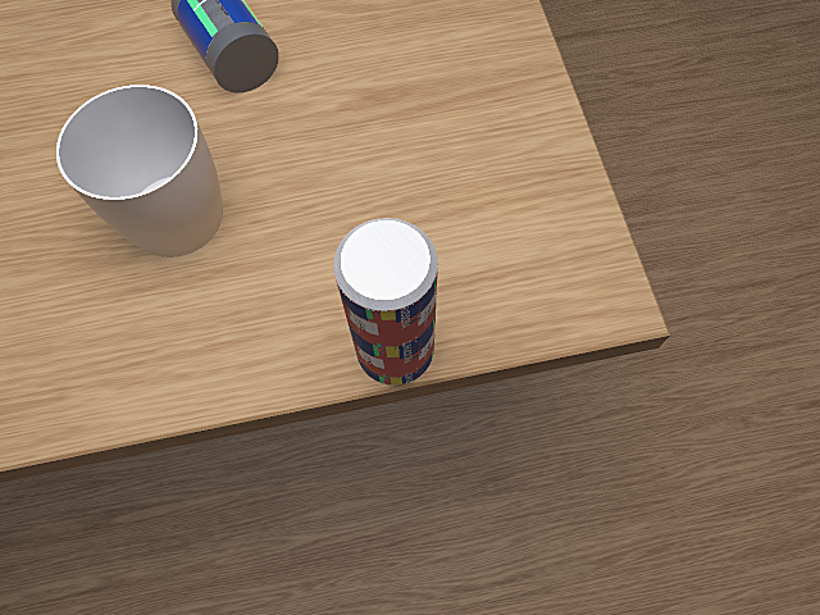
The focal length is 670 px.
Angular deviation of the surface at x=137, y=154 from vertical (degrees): 7
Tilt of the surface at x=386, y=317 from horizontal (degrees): 90
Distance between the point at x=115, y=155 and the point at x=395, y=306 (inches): 11
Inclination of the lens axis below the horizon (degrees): 66
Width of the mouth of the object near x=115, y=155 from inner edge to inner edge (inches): 3
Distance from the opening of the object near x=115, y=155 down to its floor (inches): 3
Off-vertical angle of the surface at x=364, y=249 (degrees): 90
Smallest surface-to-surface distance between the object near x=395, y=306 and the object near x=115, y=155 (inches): 5
